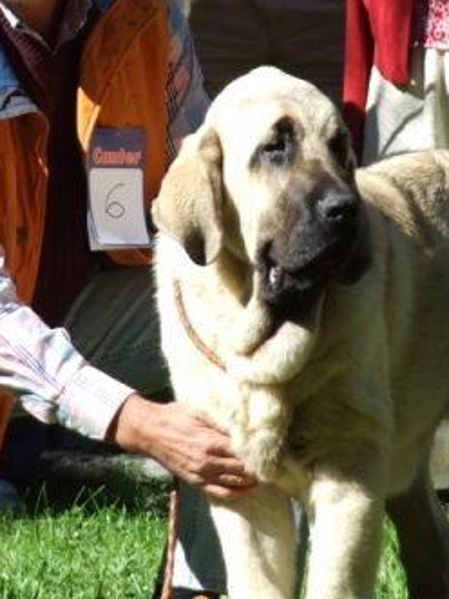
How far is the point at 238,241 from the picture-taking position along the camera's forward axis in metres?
7.06

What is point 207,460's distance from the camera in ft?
23.0

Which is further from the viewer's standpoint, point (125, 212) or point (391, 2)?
point (391, 2)

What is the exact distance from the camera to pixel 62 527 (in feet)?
34.7

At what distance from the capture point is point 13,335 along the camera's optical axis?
23.2 ft

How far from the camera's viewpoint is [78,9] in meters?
8.15

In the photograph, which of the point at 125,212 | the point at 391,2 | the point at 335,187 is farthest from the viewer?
the point at 391,2

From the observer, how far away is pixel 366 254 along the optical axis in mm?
6905

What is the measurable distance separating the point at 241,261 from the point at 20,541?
3.28 metres

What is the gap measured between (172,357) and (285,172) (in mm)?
679

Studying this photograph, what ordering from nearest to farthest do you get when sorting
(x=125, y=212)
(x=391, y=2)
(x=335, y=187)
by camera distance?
(x=335, y=187) → (x=125, y=212) → (x=391, y=2)

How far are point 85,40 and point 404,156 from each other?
32.8 inches

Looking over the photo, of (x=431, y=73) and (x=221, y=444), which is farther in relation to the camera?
(x=431, y=73)

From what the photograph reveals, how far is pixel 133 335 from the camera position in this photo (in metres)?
8.78

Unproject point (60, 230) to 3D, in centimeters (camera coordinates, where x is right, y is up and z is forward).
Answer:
(-41, 17, 857)

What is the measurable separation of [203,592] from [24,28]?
1491mm

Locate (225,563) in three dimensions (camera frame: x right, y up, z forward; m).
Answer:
(0.00, -0.62, 7.98)

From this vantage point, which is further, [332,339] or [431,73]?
[431,73]

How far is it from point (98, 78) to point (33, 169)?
333mm

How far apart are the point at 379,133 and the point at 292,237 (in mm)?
3932

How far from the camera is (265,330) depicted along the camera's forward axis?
6885 millimetres

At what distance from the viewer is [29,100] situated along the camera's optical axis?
25.4 feet

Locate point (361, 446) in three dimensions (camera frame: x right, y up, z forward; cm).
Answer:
(28, -30, 696)
